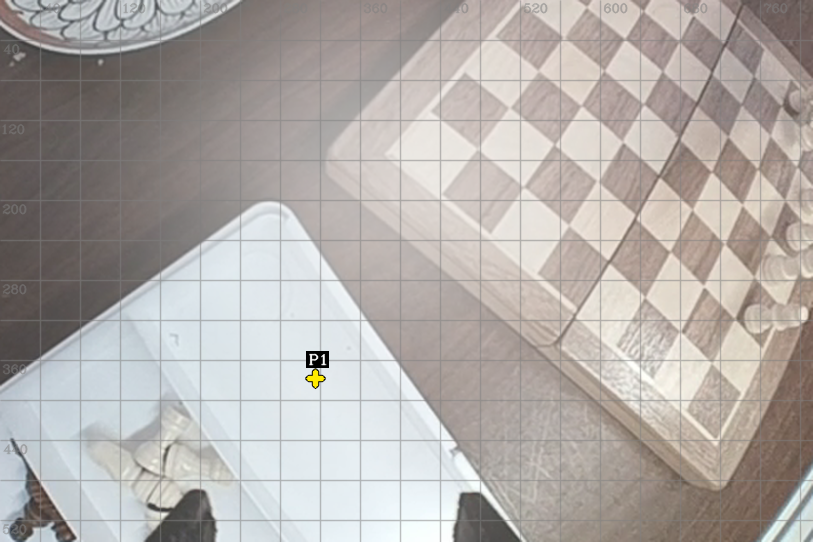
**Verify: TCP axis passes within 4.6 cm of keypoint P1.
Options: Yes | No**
No

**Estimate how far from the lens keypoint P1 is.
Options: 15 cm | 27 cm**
27 cm

